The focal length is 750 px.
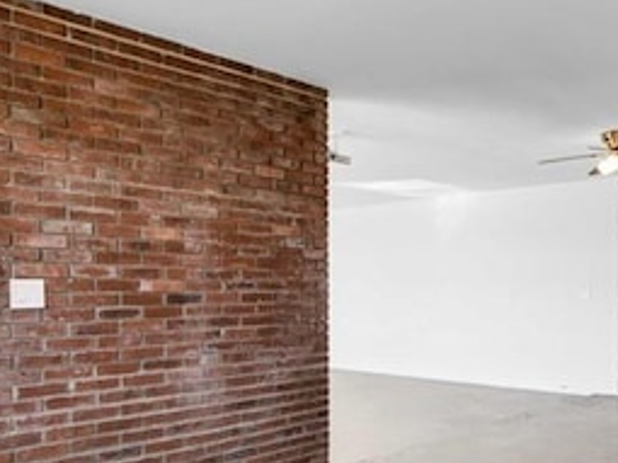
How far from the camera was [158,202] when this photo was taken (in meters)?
4.17

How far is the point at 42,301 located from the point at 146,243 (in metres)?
0.59

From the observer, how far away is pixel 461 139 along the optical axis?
6264 millimetres

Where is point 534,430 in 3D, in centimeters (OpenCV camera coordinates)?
(194, 172, 617)

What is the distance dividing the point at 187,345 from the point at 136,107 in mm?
1241

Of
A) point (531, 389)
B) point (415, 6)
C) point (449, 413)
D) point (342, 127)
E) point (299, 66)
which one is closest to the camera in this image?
point (415, 6)

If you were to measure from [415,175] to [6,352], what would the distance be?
5.32m

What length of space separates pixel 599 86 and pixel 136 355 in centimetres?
312

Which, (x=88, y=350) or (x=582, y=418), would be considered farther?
(x=582, y=418)

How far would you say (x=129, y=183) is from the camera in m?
4.07

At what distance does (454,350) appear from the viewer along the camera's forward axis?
955 cm

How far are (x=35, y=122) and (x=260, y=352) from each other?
168 cm

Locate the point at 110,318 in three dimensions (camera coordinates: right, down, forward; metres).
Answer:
(-0.93, 0.44, 3.95)

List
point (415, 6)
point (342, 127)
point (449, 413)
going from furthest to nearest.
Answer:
point (449, 413) > point (342, 127) > point (415, 6)

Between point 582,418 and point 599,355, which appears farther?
point 599,355

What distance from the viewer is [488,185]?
8.74 metres

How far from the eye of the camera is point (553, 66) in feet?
14.0

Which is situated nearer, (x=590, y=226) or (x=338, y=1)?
(x=338, y=1)

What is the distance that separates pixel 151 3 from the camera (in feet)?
12.4

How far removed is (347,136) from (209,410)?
113 inches

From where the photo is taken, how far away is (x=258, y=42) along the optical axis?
4226 millimetres

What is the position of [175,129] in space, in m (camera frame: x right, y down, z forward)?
(-0.66, -0.52, 4.29)

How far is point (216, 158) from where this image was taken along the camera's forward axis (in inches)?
176
